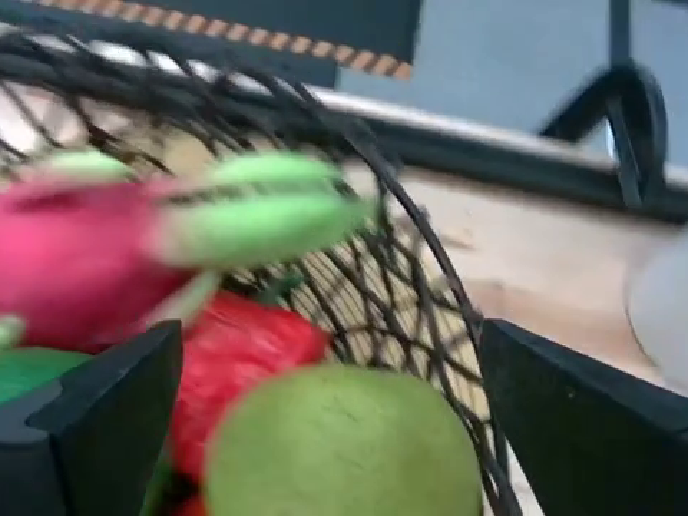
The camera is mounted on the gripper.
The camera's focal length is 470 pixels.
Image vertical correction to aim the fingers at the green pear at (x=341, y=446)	down
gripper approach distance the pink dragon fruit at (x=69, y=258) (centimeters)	5
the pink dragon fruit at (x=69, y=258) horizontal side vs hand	left
